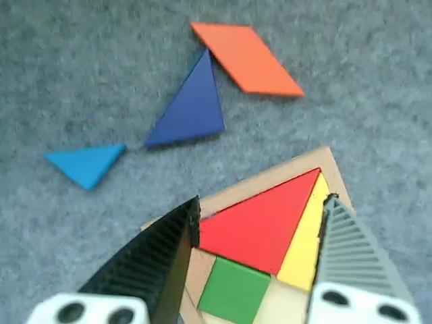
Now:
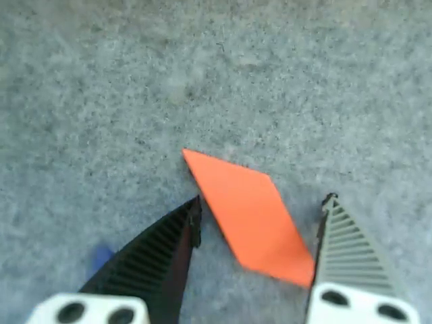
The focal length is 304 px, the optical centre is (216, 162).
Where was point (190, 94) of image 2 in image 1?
out of view
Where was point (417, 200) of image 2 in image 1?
[364, 33]
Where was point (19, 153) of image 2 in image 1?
[90, 29]
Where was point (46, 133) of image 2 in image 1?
[105, 13]
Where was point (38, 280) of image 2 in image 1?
[118, 108]
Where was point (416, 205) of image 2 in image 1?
[363, 37]
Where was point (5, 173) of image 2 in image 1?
[84, 43]
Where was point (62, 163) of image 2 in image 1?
[119, 32]
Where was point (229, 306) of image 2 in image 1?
[236, 114]
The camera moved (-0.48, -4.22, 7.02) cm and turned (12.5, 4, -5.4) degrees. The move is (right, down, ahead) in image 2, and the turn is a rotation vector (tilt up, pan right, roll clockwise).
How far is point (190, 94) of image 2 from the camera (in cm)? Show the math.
In image 1: out of view, so can't triangulate
Depth by eye ≈ 12.6 cm
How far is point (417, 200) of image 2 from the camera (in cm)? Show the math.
In image 1: (364, 33)
Lens distortion: small
Without the rotation = (364, 33) rotated by (-12.5, -4, 5.4) degrees = (338, 120)
Parallax in y = 120 − 200 = -80 px
Pixels from centre = 120 − 162 = -42 px
Depth = (focal length × move down − pixels from centre × move ahead) / parallax = (304 × (-4.22) − (-42) × 7.02) / (-80) = (-1282.88 − (-294.84)) / (-80) = -988.04 / (-80) = 12.4 cm
